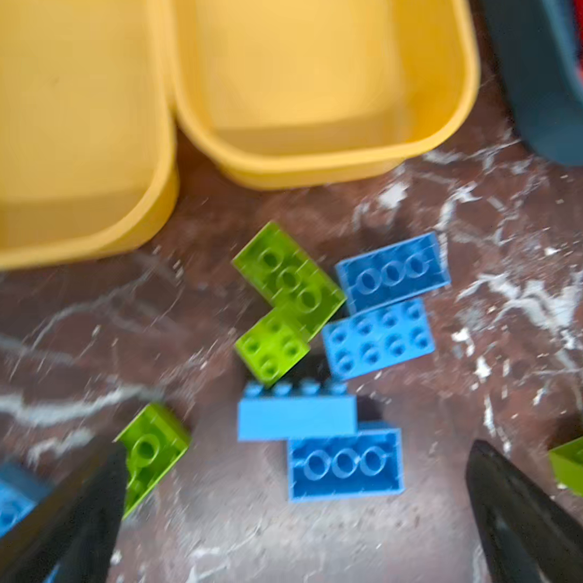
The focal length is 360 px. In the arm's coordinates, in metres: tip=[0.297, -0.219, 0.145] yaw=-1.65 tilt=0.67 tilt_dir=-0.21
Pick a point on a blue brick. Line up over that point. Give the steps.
Blue brick: at (338, 467)
Going straight down, the gripper lands at: (271, 398)
Error right in the picture ~ 0.039 m
Error up in the picture ~ -0.037 m
Picture right, in the arm's axes = (cos(yaw), sin(yaw)) = (cos(-1.65), sin(-1.65)) = (-0.079, -0.997)
Picture up, in the arm's axes = (-sin(yaw), cos(yaw)) = (0.997, -0.079)
Move = error right * picture right + error up * picture up = 0.039 * (-0.079, -0.997) + (-0.037) * (0.997, -0.079) = (-0.040, -0.036) m
Goal = tip + move = (0.297, -0.219) + (-0.040, -0.036) = (0.257, -0.255) m
Length of the move = sqrt((-0.040)**2 + (-0.036)**2) = 0.054 m
Lined up to begin with (within 0.02 m)? 0.054 >= 0.02, so no
